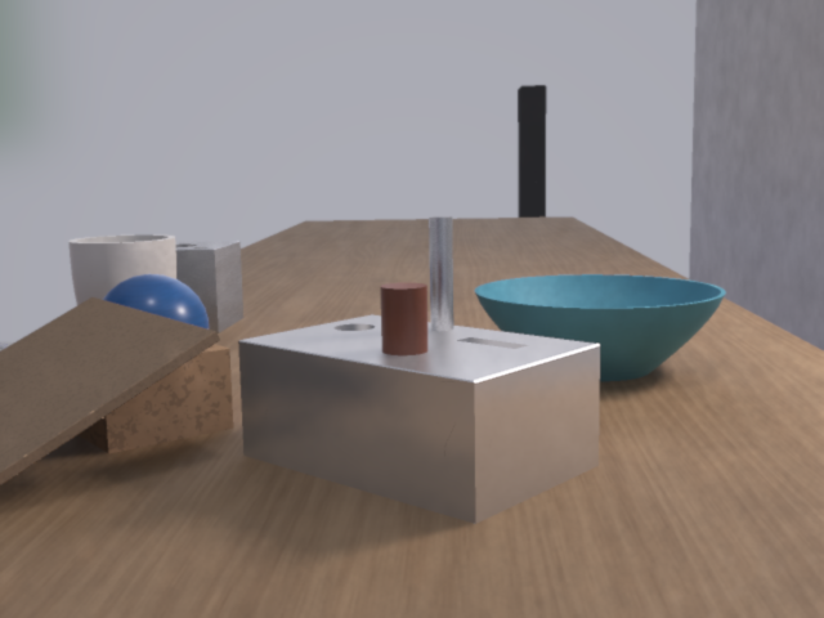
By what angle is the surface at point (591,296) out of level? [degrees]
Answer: 54
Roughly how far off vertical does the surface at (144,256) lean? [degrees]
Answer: 1
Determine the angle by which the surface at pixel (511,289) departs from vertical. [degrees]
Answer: 26
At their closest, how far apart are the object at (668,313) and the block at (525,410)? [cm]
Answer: 8.8
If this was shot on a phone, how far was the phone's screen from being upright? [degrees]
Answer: 9
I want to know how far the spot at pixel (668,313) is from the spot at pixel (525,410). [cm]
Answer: 18.7
